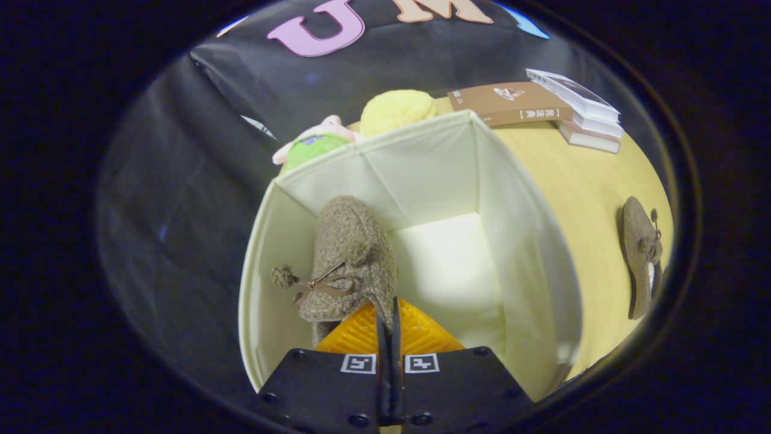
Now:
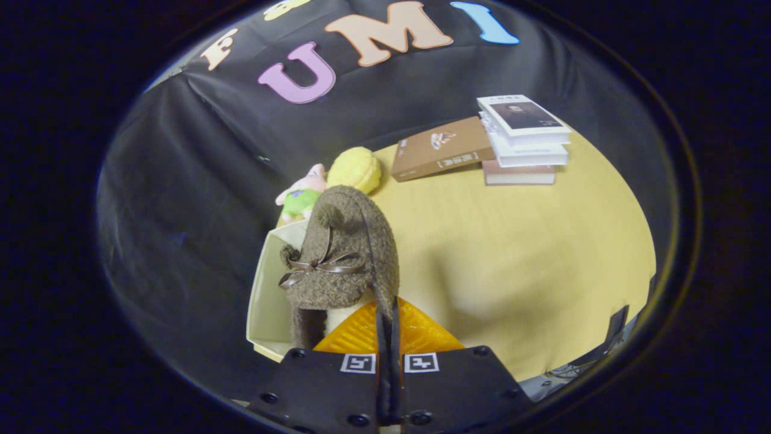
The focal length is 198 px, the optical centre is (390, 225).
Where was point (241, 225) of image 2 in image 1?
[220, 201]
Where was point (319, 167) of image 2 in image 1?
[335, 118]
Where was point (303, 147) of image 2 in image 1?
[307, 103]
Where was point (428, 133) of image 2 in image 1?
[487, 87]
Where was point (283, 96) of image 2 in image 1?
[293, 50]
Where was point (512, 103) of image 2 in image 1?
[562, 80]
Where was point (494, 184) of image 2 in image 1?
[575, 144]
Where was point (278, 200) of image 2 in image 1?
[277, 157]
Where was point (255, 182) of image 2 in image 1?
[241, 148]
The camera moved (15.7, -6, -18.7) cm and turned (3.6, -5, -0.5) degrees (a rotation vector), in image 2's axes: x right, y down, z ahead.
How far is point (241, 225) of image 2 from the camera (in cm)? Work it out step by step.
Same point in image 1: (220, 201)
Lens distortion: too large to triangulate
Depth by eye ≈ 67.9 cm
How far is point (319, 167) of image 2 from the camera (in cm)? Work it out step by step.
Same point in image 1: (335, 118)
Lens distortion: too large to triangulate
Depth by eye ≈ 68.7 cm
